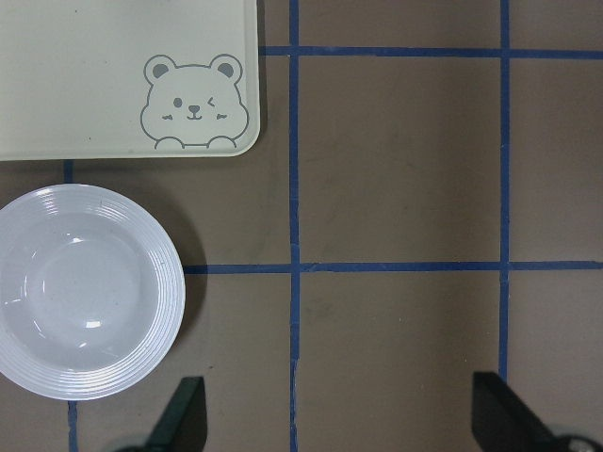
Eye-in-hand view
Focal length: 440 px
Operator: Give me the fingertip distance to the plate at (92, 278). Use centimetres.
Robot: Around 39.2 centimetres to the plate at (92, 278).
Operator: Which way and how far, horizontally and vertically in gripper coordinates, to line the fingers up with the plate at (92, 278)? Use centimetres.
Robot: You'd move 24.0 centimetres left and 3.3 centimetres down.
